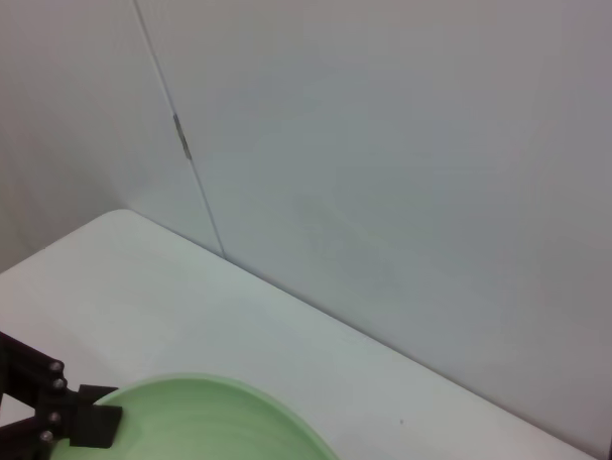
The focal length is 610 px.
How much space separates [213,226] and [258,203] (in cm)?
11.1

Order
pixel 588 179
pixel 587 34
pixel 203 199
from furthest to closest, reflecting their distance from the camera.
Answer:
pixel 203 199 > pixel 588 179 > pixel 587 34

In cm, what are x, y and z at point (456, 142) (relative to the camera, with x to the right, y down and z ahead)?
(7.9, -4.6, 32.3)

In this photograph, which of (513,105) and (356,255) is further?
(356,255)

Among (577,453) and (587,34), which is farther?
(577,453)

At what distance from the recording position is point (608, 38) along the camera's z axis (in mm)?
239

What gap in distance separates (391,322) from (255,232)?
15.4 cm

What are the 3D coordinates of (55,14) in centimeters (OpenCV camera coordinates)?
(-23.5, -20.3, 58.4)

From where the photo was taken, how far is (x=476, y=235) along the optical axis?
1.156 ft

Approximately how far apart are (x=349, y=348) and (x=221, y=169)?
188mm

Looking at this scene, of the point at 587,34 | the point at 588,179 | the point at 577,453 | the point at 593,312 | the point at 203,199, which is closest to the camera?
the point at 587,34

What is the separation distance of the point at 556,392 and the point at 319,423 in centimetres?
16.8

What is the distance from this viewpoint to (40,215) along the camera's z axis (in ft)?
3.70

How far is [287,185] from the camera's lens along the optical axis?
467 mm

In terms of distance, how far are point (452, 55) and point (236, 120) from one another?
21.2 centimetres

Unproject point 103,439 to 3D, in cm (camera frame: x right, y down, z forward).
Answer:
(-8.9, 9.2, 27.0)

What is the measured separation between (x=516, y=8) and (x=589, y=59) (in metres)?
0.04

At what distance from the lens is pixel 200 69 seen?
1.511ft

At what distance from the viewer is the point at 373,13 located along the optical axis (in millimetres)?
313

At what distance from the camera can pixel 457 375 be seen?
0.45m

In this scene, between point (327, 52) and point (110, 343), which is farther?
point (110, 343)

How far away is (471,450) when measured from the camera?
0.41 meters

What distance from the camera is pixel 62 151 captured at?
81.8cm
